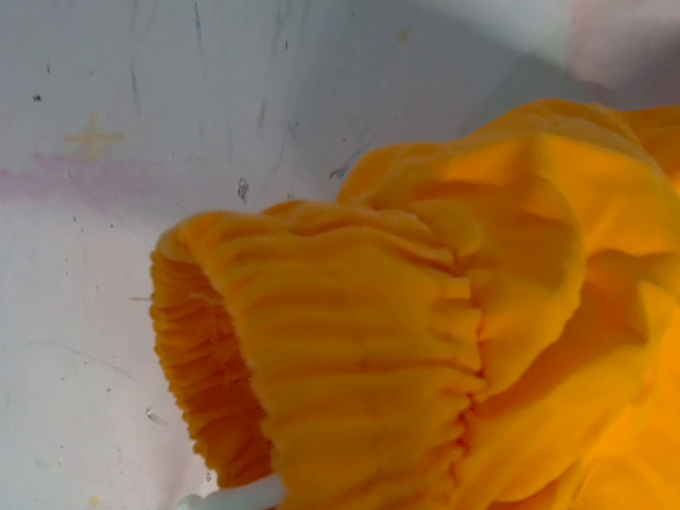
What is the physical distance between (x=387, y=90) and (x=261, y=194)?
0.222 ft

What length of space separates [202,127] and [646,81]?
195mm

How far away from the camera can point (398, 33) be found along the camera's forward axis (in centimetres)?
20.2

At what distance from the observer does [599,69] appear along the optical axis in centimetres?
20.7

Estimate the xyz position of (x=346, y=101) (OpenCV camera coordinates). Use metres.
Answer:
(0.003, -0.059, 0.200)

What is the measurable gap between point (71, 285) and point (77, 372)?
35mm

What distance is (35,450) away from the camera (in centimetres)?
18.7

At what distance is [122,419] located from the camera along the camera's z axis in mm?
189

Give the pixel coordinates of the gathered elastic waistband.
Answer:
[343,337]

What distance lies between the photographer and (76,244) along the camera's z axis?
7.54 inches

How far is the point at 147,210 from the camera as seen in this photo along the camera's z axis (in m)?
0.193

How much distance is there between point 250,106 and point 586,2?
0.496 feet

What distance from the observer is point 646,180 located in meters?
0.128

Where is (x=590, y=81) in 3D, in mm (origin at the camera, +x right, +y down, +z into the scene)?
(110, -69, 206)

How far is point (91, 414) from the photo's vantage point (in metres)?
0.188
